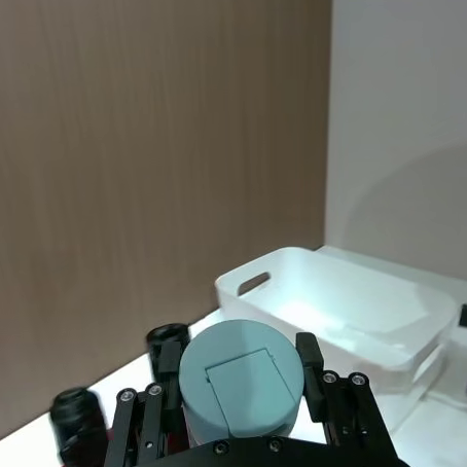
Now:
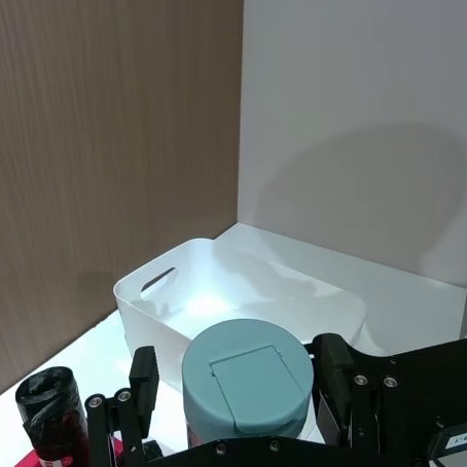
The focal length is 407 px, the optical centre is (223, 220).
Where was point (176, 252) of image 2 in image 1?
[269, 257]
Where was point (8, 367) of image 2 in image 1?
[124, 345]
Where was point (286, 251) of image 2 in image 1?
[375, 270]
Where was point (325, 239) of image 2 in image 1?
[416, 259]
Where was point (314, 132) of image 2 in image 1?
[402, 153]
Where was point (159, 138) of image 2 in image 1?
[257, 157]
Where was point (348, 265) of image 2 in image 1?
[440, 285]
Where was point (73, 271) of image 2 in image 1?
[180, 267]
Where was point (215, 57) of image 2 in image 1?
[307, 87]
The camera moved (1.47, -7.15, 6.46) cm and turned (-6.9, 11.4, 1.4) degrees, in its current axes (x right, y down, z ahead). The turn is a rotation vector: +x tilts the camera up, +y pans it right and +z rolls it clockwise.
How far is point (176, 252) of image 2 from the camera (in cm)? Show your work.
In image 1: (269, 257)
Lens distortion: small
With the camera's turn undone = (269, 257) rotated by (6.9, -11.4, -1.4) degrees = (188, 208)
Disparity in y = 208 - 252 = -44 px
Pixels from centre = 208 - 220 = -12 px
Depth = (focal length * move down - pixels from centre * move ahead) / disparity = (407 * (-7.15) - (-12) * 6.46) / (-44) = (-2910.05 - (-77.52)) / (-44) = -2832.53 / (-44) = 64.4 cm
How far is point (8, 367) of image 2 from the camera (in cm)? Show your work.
In image 1: (124, 345)
Lens distortion: small
With the camera's turn undone = (124, 345) rotated by (6.9, -11.4, -1.4) degrees = (40, 303)
Disparity in y = 303 - 367 = -64 px
Pixels from centre = 303 - 220 = 83 px
Depth = (focal length * move down - pixels from centre * move ahead) / disparity = (407 * (-7.15) - 83 * 6.46) / (-64) = (-2910.05 - 536.18) / (-64) = -3446.23 / (-64) = 53.8 cm
